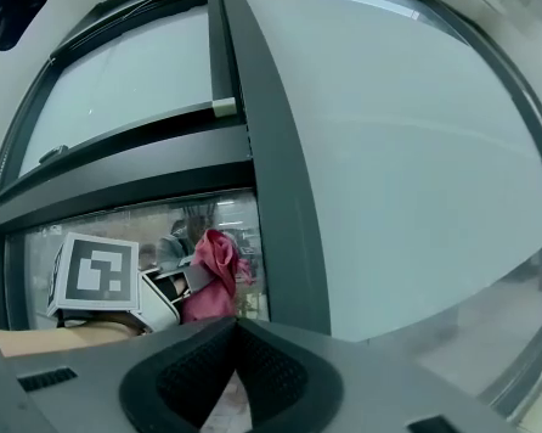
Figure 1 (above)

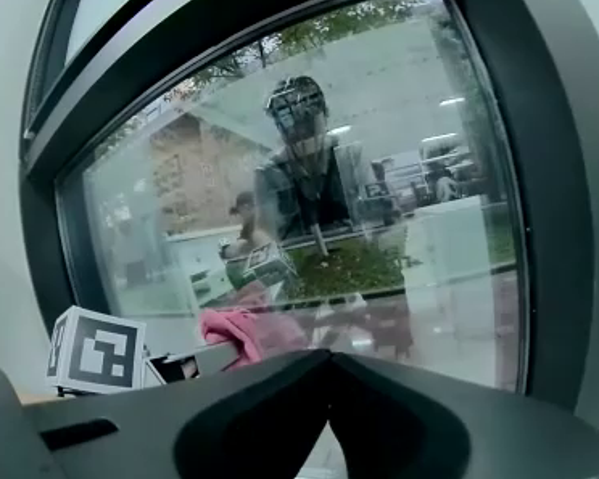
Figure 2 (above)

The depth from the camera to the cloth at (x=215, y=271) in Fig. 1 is 22 centimeters.
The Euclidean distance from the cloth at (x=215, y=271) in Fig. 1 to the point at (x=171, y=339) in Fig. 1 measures 16 centimeters.
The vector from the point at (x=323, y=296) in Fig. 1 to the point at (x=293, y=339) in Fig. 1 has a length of 12 centimeters.
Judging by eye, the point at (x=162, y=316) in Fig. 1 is 15 centimeters from the camera.
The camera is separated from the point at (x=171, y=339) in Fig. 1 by 6 centimeters.
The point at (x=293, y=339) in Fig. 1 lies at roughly 7 centimeters from the camera.
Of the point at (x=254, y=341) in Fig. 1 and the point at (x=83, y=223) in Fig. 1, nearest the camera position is the point at (x=254, y=341) in Fig. 1.
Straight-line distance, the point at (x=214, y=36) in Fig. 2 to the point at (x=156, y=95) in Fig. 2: 16 centimeters.
